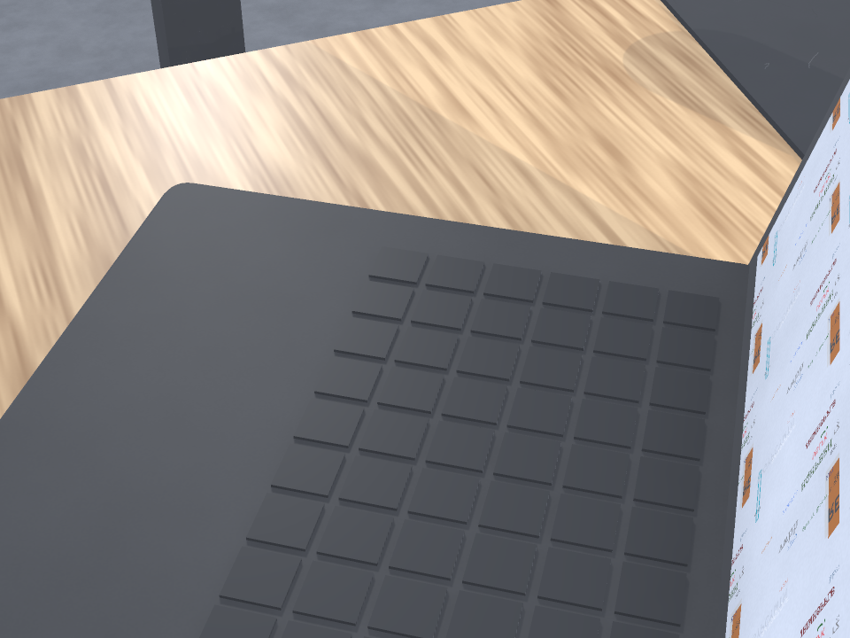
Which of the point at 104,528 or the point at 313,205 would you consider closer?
the point at 104,528

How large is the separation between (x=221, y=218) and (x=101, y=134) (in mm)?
95

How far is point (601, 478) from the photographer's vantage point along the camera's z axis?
13.57 inches

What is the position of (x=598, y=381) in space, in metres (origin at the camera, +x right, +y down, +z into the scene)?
(0.051, 0.018, 0.375)

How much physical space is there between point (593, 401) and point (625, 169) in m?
0.14

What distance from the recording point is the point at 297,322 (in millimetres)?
397

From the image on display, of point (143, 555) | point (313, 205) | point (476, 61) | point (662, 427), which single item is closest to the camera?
point (143, 555)

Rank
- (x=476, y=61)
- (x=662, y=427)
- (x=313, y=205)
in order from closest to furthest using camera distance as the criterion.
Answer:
(x=662, y=427), (x=313, y=205), (x=476, y=61)

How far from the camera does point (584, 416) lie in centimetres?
36.3

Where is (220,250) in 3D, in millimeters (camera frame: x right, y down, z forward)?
(-68, -23, 426)

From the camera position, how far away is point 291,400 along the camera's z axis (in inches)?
14.55

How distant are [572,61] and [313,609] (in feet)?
1.03

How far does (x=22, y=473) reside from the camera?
13.67 inches

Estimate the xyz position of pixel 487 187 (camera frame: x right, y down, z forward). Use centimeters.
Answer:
(2.3, -4.9, 47.6)

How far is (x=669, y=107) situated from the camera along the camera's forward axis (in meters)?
0.52

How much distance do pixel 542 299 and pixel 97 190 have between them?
17.7 cm

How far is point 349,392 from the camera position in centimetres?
37.1

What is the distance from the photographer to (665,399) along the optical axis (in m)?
0.37

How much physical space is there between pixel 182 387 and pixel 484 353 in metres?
0.09

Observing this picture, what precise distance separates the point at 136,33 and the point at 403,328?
211.0cm

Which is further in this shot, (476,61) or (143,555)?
(476,61)

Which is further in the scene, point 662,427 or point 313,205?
point 313,205

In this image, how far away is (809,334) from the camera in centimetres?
31.3
